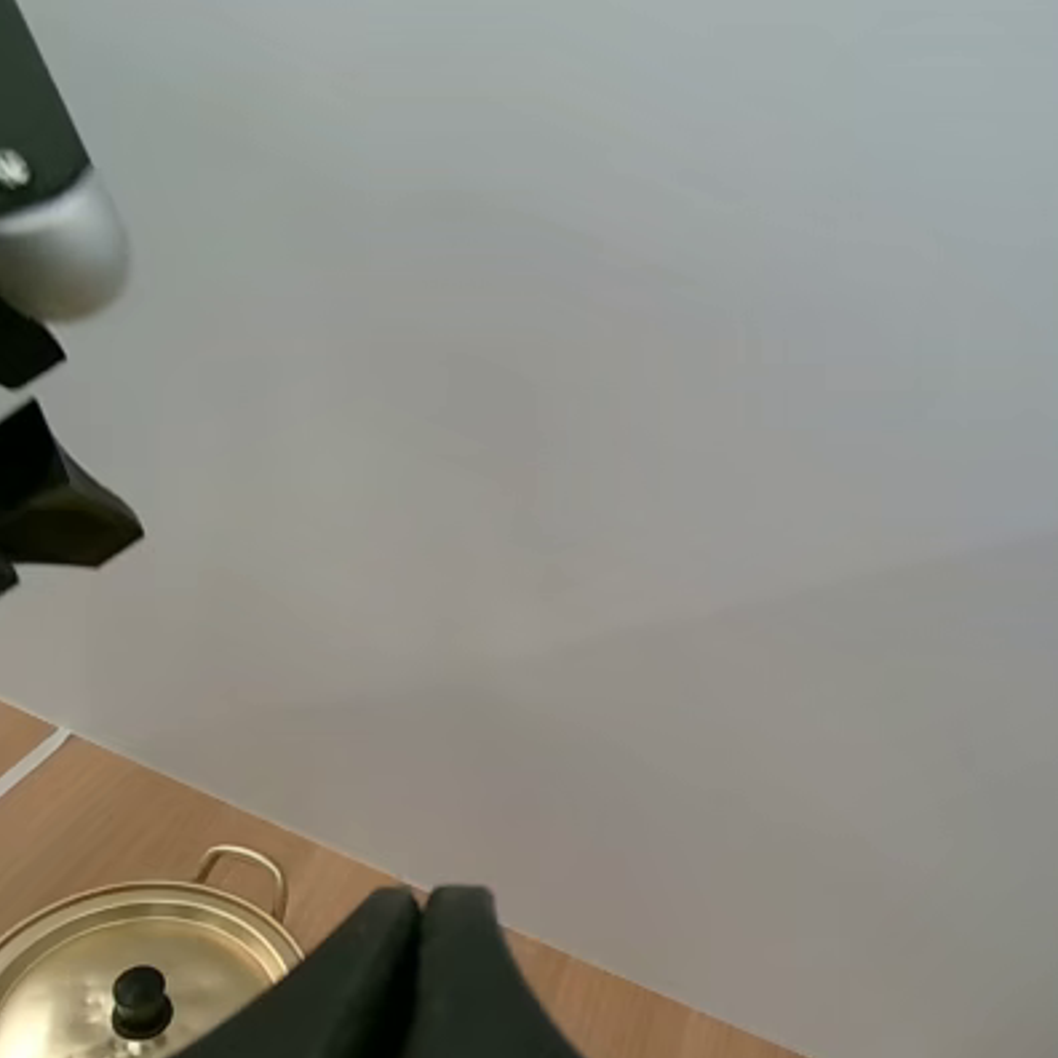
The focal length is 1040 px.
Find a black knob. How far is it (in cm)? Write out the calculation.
Position in the image: (140, 992)
Opposite edges: (142, 965), (142, 1037)
Span in pixels = 1037 - 965 = 72 px
True span ~ 3.4 cm
Distance from the camera = focal length * true span / span in pixels = 1040 * 3.4 / 72 = 49.1 cm
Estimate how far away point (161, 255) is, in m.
0.51
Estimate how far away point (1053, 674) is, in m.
0.46
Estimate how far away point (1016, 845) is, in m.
0.51
